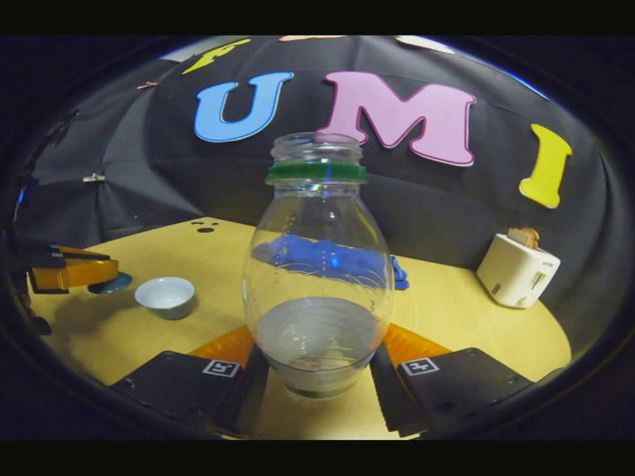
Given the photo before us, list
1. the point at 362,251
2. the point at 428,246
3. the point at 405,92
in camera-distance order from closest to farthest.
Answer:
the point at 362,251
the point at 405,92
the point at 428,246

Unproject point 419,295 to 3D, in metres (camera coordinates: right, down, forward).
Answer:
(0.205, 0.131, 0.376)

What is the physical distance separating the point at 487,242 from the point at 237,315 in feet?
2.17

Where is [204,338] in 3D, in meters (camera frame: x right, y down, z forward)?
(-0.144, 0.143, 0.210)

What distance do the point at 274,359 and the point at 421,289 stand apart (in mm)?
409

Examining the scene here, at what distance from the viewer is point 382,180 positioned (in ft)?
1.67

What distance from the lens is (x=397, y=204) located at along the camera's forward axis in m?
0.53

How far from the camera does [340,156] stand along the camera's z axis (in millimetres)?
73

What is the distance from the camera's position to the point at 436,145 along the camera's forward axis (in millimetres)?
417

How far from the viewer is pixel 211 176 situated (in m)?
0.65

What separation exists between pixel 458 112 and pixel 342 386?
62.9 centimetres

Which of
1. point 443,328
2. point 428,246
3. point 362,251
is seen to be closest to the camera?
point 362,251

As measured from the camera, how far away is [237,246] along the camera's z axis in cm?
52.4

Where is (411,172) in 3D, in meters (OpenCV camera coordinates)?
(0.236, -0.188, 0.475)

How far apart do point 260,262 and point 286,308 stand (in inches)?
0.89

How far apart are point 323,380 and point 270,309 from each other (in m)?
0.06

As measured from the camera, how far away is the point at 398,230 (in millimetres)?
562

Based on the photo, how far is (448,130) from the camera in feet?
1.27

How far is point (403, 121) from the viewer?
416 mm

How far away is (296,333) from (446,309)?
37.2 cm

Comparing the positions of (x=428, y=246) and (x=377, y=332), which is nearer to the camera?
(x=377, y=332)

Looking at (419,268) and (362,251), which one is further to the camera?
(419,268)

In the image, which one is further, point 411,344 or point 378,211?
point 378,211
